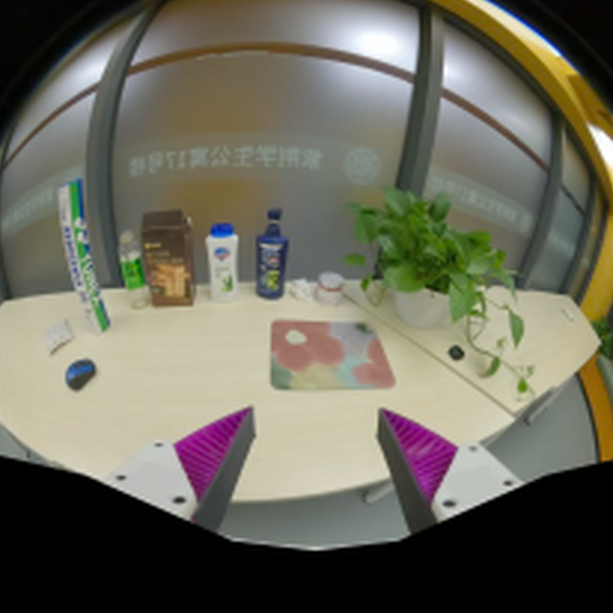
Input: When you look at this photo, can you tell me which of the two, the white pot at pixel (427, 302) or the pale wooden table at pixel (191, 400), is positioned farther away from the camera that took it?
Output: The white pot.
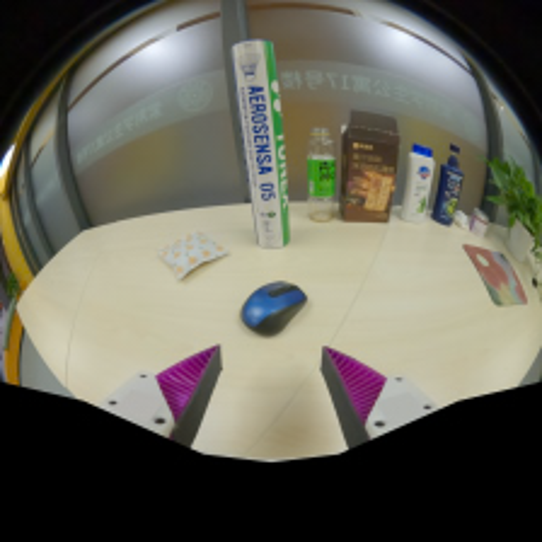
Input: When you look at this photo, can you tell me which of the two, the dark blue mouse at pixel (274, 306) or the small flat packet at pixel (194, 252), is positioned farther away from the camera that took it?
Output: The small flat packet.
